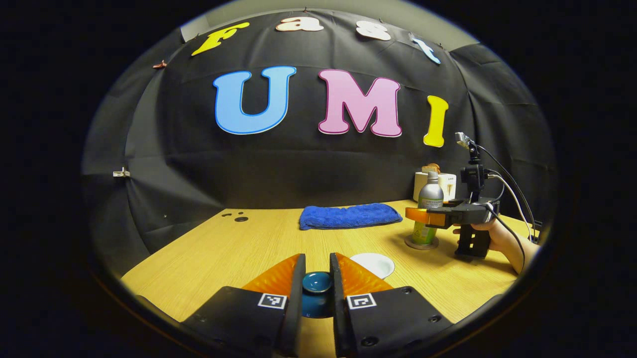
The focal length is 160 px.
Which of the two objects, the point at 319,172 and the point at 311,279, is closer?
the point at 311,279

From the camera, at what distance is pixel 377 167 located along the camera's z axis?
691mm

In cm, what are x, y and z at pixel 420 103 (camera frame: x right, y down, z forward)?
(49.1, -44.9, 58.8)

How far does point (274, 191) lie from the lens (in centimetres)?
66.7

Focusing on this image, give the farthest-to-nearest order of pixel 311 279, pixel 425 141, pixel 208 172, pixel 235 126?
pixel 425 141 → pixel 208 172 → pixel 235 126 → pixel 311 279

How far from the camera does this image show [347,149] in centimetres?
64.3

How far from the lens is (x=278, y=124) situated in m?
0.56

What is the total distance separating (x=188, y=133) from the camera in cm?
46.9

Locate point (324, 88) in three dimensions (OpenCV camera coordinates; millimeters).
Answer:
(14, -426, 535)

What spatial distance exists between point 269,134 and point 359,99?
394mm

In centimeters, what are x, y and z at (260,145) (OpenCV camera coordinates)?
(-23.7, -16.4, 58.1)

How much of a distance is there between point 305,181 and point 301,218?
0.18 metres

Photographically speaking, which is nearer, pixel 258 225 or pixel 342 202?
pixel 258 225

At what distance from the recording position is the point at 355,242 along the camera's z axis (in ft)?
1.32

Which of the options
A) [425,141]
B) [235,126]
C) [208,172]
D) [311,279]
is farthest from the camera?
[425,141]

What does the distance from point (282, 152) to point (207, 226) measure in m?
0.44

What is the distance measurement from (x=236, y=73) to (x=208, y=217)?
2.435 ft

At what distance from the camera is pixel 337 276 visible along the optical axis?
0.10m

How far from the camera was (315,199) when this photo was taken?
27.75 inches

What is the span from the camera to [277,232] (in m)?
0.48

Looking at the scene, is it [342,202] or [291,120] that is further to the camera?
[342,202]

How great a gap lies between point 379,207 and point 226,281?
60.7 cm

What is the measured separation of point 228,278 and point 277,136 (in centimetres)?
54.8
